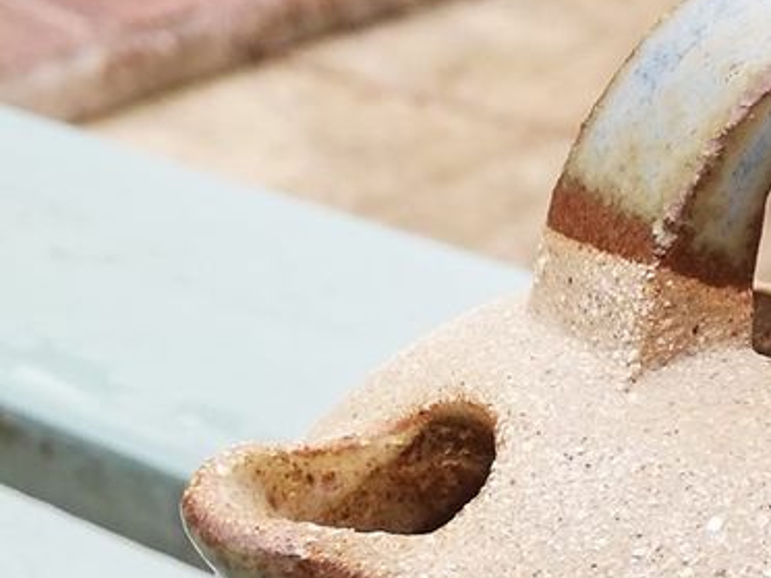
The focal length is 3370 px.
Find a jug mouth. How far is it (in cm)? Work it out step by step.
Pixel: (343, 485)
Opposite edges: (185, 523), (496, 448)
Span in pixels = sqrt((496 - 185)^2 + (523 - 448)^2) = 320 px
Actual span ≈ 3.8 cm
Distance from the camera = focal length * actual span / span in pixels = 3370 * 3.8 / 320 = 40.0 cm
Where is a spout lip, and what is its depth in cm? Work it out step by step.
Pixel: (241, 514)
Opposite edges: (204, 463), (282, 572)
Span in pixels = sqrt((282 - 204)^2 + (572 - 463)^2) = 134 px
Actual span ≈ 1.5 cm
Distance from the camera = focal length * actual span / span in pixels = 3370 * 1.5 / 134 = 37.7 cm
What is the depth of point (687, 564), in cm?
37.3
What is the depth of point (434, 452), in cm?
40.7
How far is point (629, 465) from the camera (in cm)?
38.0
